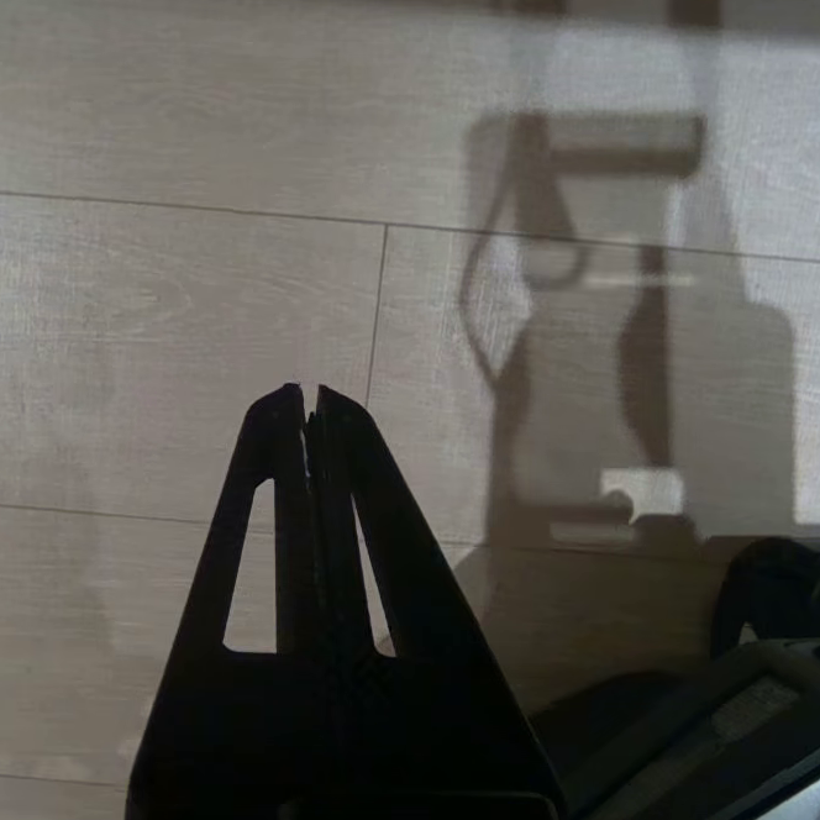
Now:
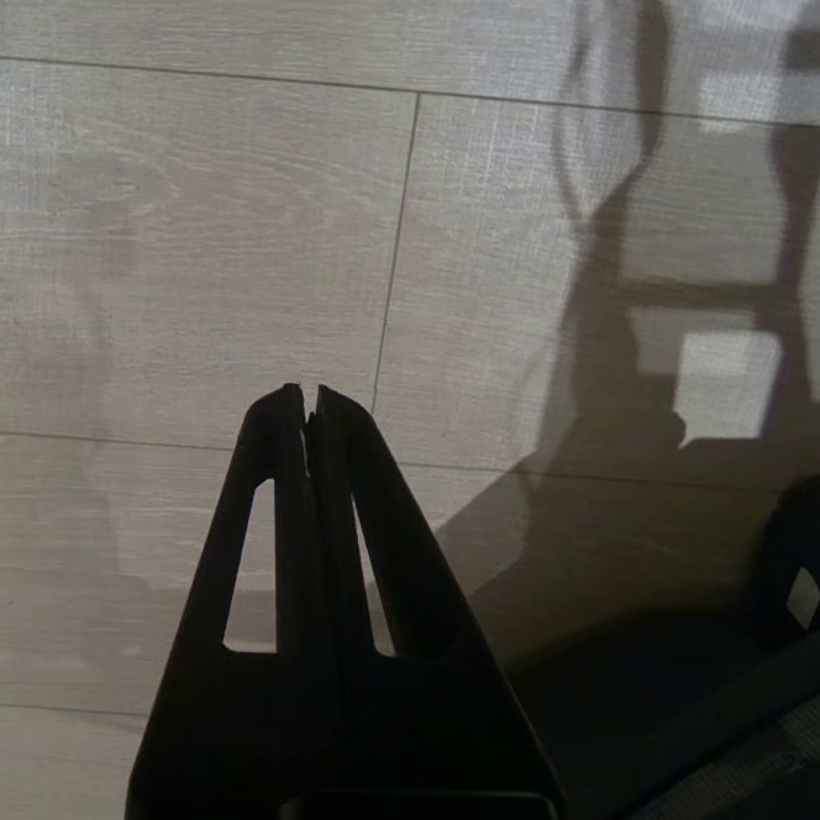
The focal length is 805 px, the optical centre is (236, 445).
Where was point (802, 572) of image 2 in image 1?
[745, 626]
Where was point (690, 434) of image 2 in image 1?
[638, 510]
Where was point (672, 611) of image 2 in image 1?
[641, 681]
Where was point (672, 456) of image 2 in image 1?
[625, 530]
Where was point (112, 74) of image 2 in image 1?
[140, 210]
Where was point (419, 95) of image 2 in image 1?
[386, 226]
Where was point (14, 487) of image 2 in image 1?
[39, 558]
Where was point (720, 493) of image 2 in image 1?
[671, 565]
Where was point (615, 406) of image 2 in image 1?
[569, 485]
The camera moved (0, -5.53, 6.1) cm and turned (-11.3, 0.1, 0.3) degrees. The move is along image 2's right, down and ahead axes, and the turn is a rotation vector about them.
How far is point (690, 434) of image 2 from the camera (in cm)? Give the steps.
Match in image 1: (638, 510)
Lens distortion: small
With the camera's turn undone = (638, 510) rotated by (11.3, -0.1, -0.3) degrees = (638, 349)
Parallax in y = 349 - 434 = -85 px
Pixels from centre = 349 - 445 = -96 px
Depth = (focal length * move down - pixels from centre * move ahead) / parallax = (805 * (-5.53) - (-96) * 6.1) / (-85) = (-4451.65 - (-585.6)) / (-85) = -3866.05 / (-85) = 45.5 cm
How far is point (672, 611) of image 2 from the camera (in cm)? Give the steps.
Match in image 1: (641, 681)
Lens distortion: small
With the camera's turn undone = (641, 681) rotated by (11.3, -0.1, -0.3) degrees = (625, 514)
Parallax in y = 514 - 611 = -97 px
Pixels from centre = 514 - 445 = 69 px
Depth = (focal length * move down - pixels from centre * move ahead) / parallax = (805 * (-5.53) - 69 * 6.1) / (-97) = (-4451.65 - 420.9) / (-97) = -4872.55 / (-97) = 50.2 cm
